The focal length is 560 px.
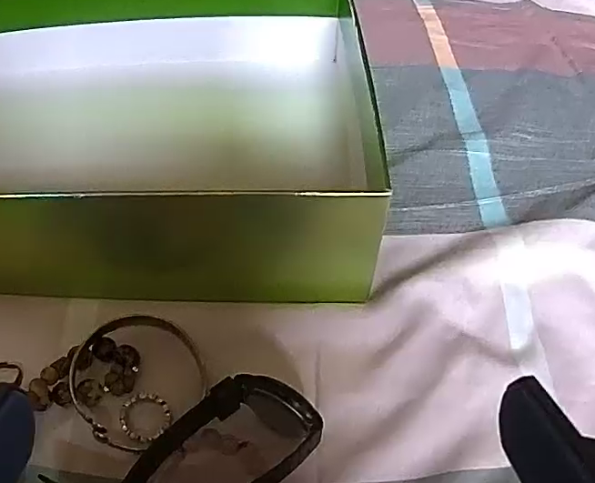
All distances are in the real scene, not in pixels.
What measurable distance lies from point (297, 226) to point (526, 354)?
12.3 centimetres

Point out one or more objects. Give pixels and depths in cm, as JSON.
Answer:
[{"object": "bedsheet", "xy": [550, 326], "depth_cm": 25.1}, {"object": "green box", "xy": [132, 244], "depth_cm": 22.3}]

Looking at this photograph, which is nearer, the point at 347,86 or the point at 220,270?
the point at 220,270

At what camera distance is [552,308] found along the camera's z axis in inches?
10.11

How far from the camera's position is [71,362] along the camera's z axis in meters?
0.226

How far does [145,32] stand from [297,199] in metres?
0.223

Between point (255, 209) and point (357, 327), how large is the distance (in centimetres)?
7.8

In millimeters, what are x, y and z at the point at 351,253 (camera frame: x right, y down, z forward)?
(22, 5, 229)

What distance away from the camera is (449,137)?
1.100 ft

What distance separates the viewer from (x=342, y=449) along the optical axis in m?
0.214

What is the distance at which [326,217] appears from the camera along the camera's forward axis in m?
0.212

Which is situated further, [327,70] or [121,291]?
[327,70]

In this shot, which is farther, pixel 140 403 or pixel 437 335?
pixel 437 335

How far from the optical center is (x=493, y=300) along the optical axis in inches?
10.20

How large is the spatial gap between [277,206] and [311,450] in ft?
0.301

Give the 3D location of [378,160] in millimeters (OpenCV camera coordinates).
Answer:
(33, -32, 221)

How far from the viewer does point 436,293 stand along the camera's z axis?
10.28 inches

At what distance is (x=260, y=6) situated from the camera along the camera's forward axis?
347 mm
